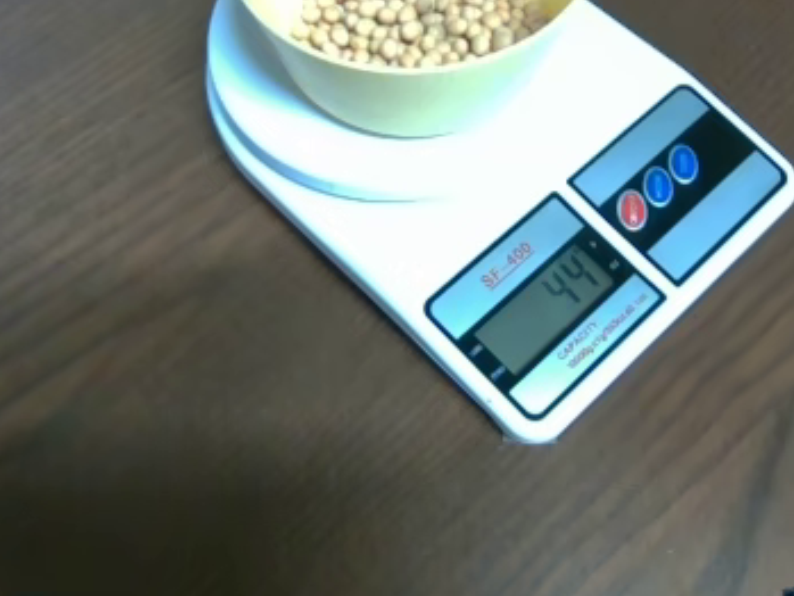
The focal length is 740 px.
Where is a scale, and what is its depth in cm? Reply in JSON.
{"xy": [535, 233], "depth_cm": 25.9}
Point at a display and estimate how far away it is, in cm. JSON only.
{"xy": [528, 324], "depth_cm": 24.9}
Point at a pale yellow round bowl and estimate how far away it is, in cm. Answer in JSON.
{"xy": [392, 101], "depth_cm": 22.4}
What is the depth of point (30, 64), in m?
0.317
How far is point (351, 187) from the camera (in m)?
0.254
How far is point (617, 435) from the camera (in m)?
0.253
